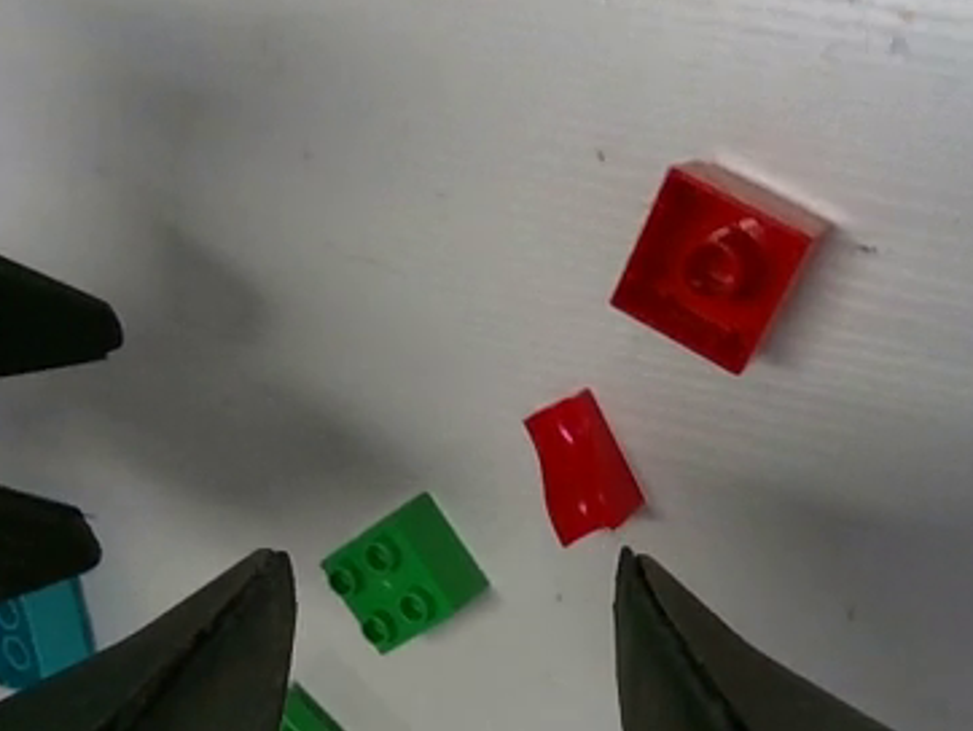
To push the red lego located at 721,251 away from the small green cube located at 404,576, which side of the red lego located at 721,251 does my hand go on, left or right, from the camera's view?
Left.
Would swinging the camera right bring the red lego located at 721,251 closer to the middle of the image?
Yes.
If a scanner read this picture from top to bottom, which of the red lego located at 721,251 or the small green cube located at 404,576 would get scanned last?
The small green cube.
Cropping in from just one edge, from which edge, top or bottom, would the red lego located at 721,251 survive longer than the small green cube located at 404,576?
Bottom.
